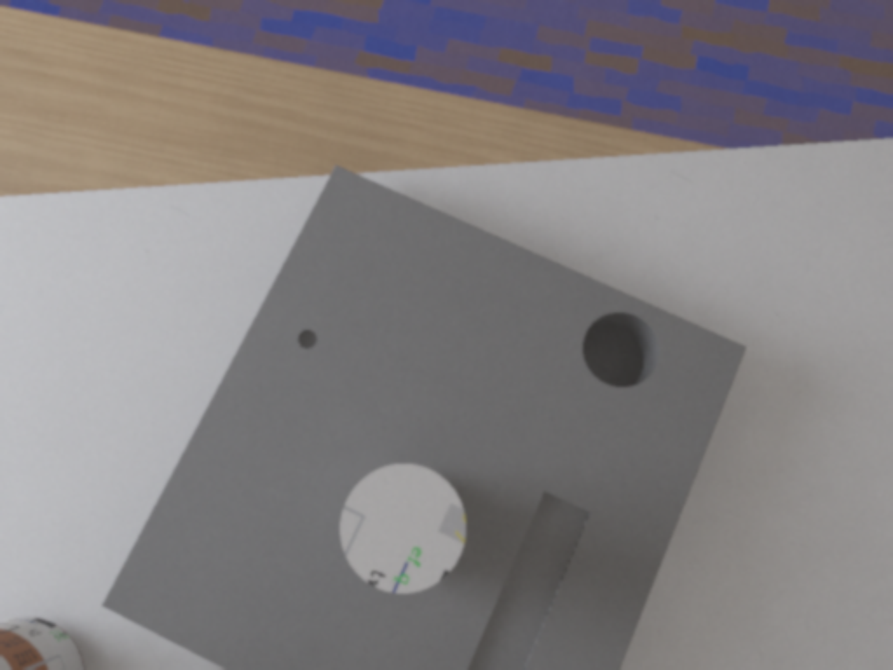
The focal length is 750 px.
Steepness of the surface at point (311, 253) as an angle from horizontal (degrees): 0
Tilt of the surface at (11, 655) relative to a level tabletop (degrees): 90
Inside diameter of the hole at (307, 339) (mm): 8
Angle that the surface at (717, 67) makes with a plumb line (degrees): 90
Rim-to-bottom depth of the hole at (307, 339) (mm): 3
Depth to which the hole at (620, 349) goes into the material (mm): 24
